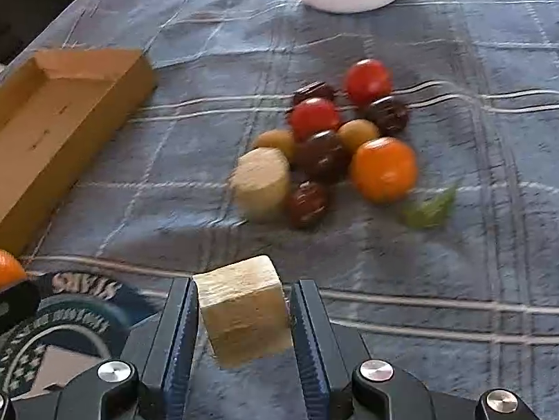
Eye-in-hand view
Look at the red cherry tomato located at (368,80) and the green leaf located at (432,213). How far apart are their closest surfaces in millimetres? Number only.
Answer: 77
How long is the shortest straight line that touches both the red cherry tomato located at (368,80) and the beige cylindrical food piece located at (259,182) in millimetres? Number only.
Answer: 69
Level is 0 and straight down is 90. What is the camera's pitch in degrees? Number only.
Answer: 51
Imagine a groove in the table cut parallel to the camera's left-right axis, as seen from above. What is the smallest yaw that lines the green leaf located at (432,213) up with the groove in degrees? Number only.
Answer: 17
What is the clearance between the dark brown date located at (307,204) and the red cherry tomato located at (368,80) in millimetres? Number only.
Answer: 70
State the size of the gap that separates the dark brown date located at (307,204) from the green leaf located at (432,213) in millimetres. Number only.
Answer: 40
